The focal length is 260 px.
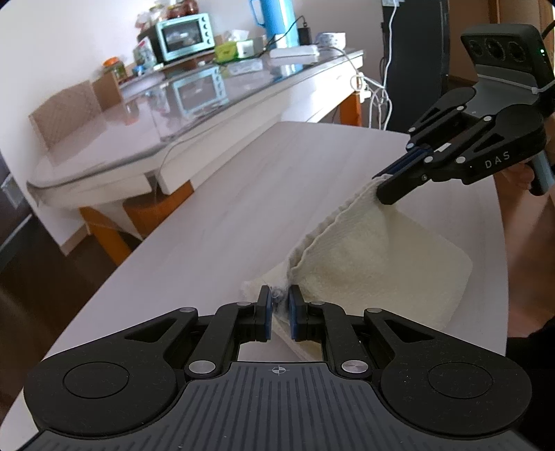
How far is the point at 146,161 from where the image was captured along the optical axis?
0.877 ft

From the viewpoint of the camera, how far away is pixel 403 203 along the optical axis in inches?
10.46

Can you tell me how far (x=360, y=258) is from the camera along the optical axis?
0.178 meters

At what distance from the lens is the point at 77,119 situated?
1.036 metres

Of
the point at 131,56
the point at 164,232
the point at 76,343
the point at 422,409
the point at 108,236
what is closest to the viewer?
the point at 422,409

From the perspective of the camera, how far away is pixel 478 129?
13.5cm

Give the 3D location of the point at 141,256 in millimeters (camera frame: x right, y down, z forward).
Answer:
(-164, 33, 280)

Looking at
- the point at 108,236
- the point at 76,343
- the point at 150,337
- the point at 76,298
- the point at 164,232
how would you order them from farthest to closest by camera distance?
the point at 76,298, the point at 108,236, the point at 164,232, the point at 76,343, the point at 150,337

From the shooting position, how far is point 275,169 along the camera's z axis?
360 mm

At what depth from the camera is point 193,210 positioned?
327 millimetres

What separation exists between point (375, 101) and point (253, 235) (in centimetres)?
105.0

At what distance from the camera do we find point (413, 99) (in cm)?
91.3

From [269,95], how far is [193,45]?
152.2 centimetres

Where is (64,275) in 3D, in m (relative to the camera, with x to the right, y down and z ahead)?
(-1.357, 0.296, 1.217)

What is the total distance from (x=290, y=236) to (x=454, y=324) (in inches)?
6.93

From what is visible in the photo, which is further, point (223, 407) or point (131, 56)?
point (131, 56)

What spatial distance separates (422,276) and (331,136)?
30.4 cm

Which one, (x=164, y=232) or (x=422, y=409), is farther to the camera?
(x=164, y=232)

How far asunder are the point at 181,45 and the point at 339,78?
51.24 inches

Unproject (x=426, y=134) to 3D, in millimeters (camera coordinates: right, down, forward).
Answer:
(125, -79, 182)

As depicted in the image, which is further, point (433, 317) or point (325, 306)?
point (433, 317)

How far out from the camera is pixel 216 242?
0.902ft

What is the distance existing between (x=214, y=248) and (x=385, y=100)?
1036 millimetres
